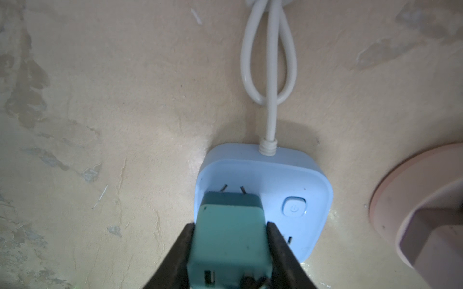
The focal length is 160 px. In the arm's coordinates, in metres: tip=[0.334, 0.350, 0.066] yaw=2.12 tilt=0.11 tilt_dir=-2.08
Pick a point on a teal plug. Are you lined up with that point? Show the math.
Teal plug: pixel (229, 250)
Going straight down, the gripper lands at: (229, 236)
Gap right in the picture ≈ 0.001 m
Gap up in the picture ≈ 0.011 m, ignoring height (the point only appears below the landing spot because of the viewpoint)
Picture right, in the arm's axes = (cos(yaw), sin(yaw)) = (cos(2.12), sin(2.12)) = (-0.522, 0.853)
Picture up, in the arm's axes = (-sin(yaw), cos(yaw)) = (-0.853, -0.522)
Move = gap right · picture right + gap up · picture up = 0.001 · (-0.522, 0.853) + 0.011 · (-0.853, -0.522) = (-0.010, -0.005) m
New position = tip + move = (0.334, 0.350) + (-0.010, -0.005) = (0.324, 0.345) m
Length of the move = √((-0.010)² + (-0.005)²) = 0.011 m
Lined up (within 0.02 m)? 0.011 < 0.02, so yes
